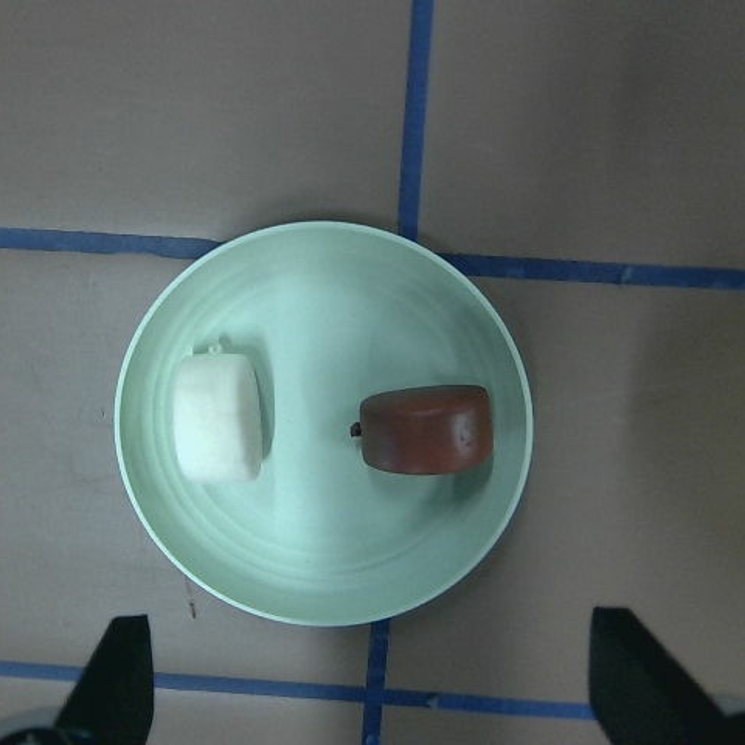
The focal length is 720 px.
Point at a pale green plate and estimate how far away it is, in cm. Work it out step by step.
Pixel: (345, 314)
Opposite edges: (115, 423), (531, 423)
Span in the image = 531 - 115 = 416 px
True span ~ 19.7 cm
Depth = focal length * true span / span in the image = 720 * 19.7 / 416 = 34.1 cm
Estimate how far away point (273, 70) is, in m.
0.335
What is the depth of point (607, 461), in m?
0.368
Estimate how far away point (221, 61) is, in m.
0.334
